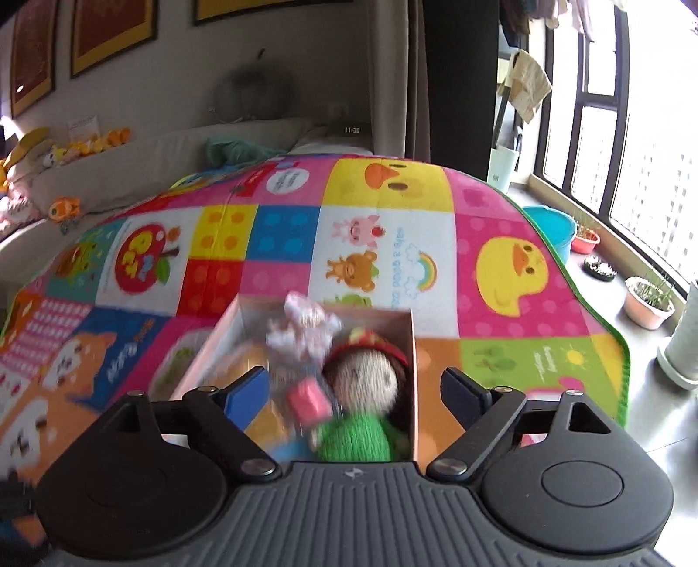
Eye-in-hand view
Query: How far does the frilly pink-and-white cloth toy @ x=305, y=325 sit from the teal basin @ x=549, y=227? [cm] Tell me briefly.
Result: Close to 104.0 cm.
Query: Looking at this photo, what's the depth of the frilly pink-and-white cloth toy @ x=305, y=325? [cm] Tell me briefly.
Result: Roughly 29.8 cm.
Query: what depth is the teal basin @ x=549, y=227 at
[cm] Tell me briefly.
Result: The teal basin @ x=549, y=227 sits about 98.2 cm away.
